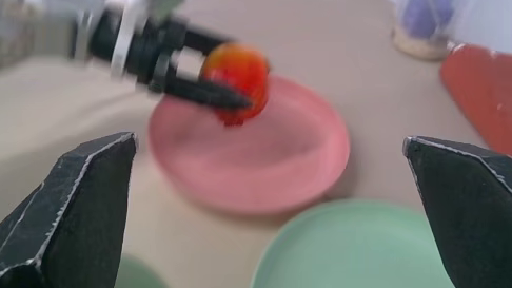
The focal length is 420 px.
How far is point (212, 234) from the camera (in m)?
0.325
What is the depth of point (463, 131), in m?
0.468
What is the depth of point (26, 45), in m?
0.322
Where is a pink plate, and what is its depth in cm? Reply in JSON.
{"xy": [271, 165], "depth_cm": 39.0}
